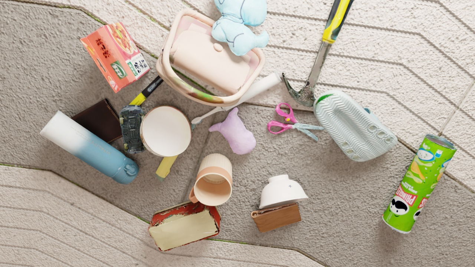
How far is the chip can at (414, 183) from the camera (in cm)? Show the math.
Edge pixels: (444, 138), (392, 228)
Actual size across the line of sight ≈ 24.4 cm
Apparent size = √((444 - 392)² + (228 - 138)²) = 104 px
Focal length ≈ 340 px
Depth = focal length · actual size / apparent size = 340 · 24.4 / 104 = 79.8 cm
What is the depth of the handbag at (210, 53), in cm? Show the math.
Edge pixels: (166, 37), (249, 88)
Actual size across the line of sight ≈ 17.6 cm
Apparent size = √((249 - 166)² + (88 - 37)²) = 97 px
Depth = focal length · actual size / apparent size = 340 · 17.6 / 97 = 61.7 cm
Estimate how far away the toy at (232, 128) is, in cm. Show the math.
Edge pixels: (225, 118), (252, 151)
Actual size across the line of sight ≈ 9.6 cm
Apparent size = √((252 - 225)² + (151 - 118)²) = 43 px
Depth = focal length · actual size / apparent size = 340 · 9.6 / 43 = 75.9 cm
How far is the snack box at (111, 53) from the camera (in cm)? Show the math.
Edge pixels: (99, 28), (133, 82)
Actual size across the line of sight ≈ 12.5 cm
Apparent size = √((133 - 99)² + (82 - 28)²) = 64 px
Depth = focal length · actual size / apparent size = 340 · 12.5 / 64 = 66.4 cm
